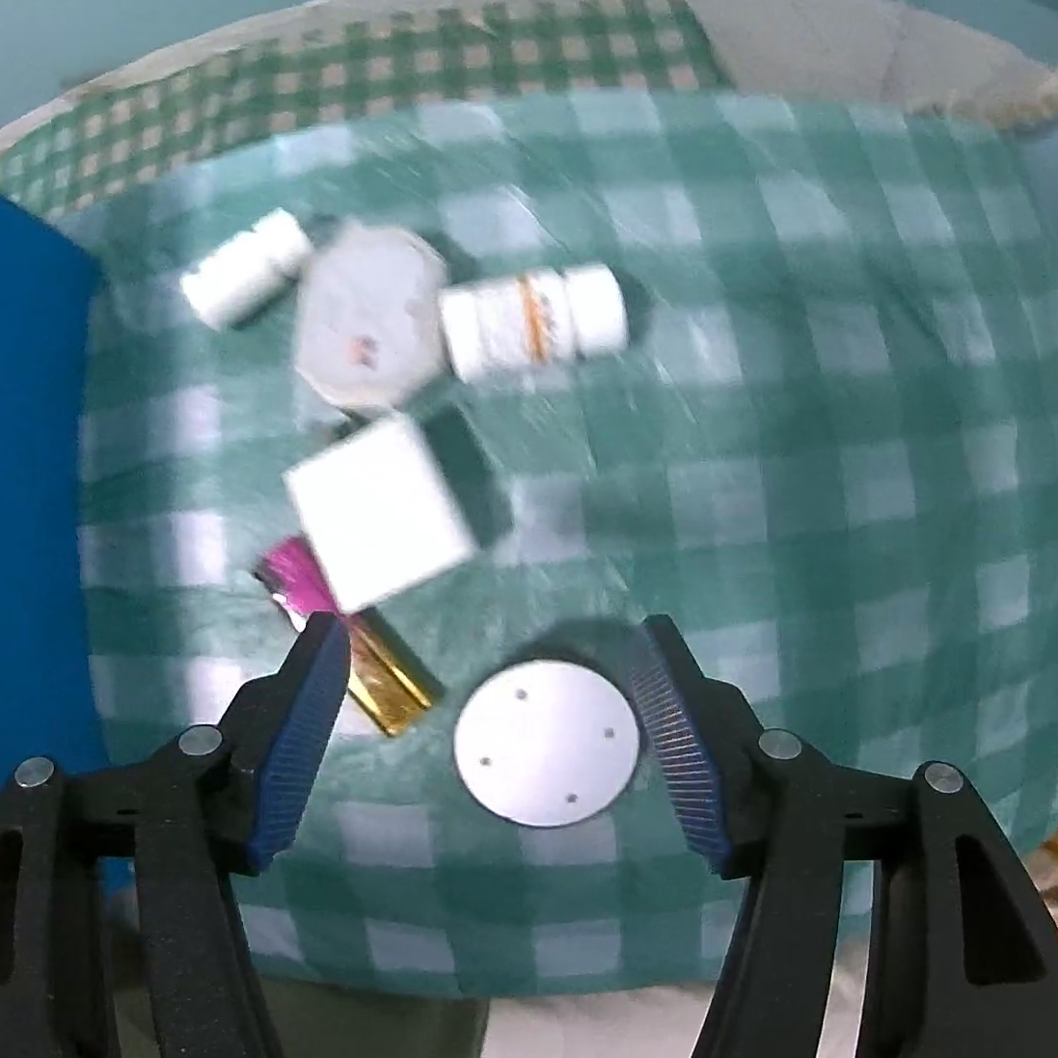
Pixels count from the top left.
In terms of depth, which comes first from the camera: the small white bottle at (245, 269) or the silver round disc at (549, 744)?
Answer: The silver round disc
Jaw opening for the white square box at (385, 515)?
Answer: 4.9 cm
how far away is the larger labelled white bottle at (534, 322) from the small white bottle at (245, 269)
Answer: 11.0 cm
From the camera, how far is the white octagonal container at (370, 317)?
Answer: 19.6 cm
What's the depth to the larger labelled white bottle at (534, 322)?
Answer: 18.1 cm
